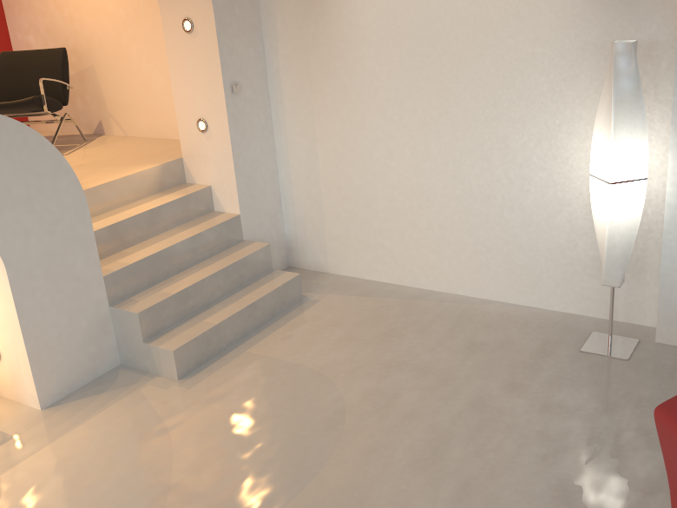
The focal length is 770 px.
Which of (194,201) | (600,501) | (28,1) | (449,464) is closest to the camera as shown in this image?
(600,501)

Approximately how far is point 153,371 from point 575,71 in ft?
10.2

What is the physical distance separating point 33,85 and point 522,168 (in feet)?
13.6

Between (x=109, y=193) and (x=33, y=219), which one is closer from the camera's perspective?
(x=33, y=219)

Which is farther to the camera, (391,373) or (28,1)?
(28,1)

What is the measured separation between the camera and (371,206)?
223 inches

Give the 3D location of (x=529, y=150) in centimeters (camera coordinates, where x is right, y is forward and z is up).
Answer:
(121, 485, 65)

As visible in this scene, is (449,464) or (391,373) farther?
(391,373)

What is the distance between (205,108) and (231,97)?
22 cm

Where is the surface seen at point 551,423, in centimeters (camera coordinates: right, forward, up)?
(109, 390, -86)

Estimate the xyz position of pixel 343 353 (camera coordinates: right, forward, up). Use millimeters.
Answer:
(30, 4792, -622)

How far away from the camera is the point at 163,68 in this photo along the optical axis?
6.33m

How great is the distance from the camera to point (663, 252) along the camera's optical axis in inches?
173

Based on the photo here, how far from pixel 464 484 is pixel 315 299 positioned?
2.37 metres

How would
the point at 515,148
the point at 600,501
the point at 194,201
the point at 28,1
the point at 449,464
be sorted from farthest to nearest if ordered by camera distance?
the point at 28,1, the point at 194,201, the point at 515,148, the point at 449,464, the point at 600,501

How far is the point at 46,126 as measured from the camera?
7.41 metres

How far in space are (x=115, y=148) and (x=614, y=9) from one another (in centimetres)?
398

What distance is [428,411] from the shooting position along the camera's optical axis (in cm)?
410

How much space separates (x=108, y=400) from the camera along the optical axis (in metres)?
4.49

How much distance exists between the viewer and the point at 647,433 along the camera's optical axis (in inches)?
147

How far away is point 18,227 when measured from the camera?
4184 mm

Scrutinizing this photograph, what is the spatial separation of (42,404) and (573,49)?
3.71m

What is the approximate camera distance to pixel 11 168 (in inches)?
162
